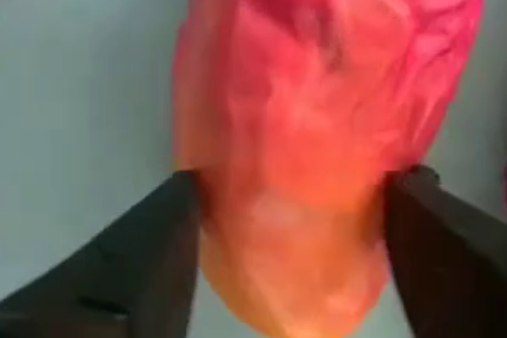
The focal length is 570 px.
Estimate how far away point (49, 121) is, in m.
0.145
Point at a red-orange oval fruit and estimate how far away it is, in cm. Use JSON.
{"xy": [316, 42], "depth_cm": 9.0}
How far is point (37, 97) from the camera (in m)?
0.144
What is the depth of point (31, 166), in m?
0.146
